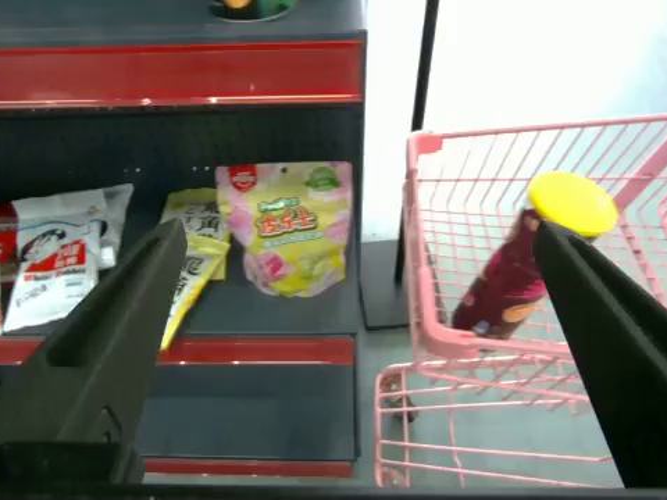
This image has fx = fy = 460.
Find the depth of the surface at column 150, row 35. [mm] Roughly is fine. Return JSON. Answer: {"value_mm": 306}
Tell me the distance between the camera and the maroon can @ column 521, row 271. [mm] Roughly is fine. Return JSON. Answer: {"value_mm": 403}
Looking at this photo, what's the depth of the surface at column 309, row 218 in mm? Roughly is fine. Return JSON. Answer: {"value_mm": 580}
I'd like to know which is nearer the camera: the surface at column 549, row 61 or the surface at column 500, row 420. Return JSON. Answer: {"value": "surface at column 500, row 420"}
Range to the surface at column 545, row 470 in mm? Roughly is fine. Return JSON. Answer: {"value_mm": 997}
how far away is the surface at column 534, row 435 from the maroon can @ column 521, row 271
[mm] Roughly is fine. Return JSON. Answer: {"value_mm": 814}
Seen from the camera, which is farther off, the surface at column 534, row 435 or the surface at column 449, row 54? Return JSON. Answer: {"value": "surface at column 449, row 54"}
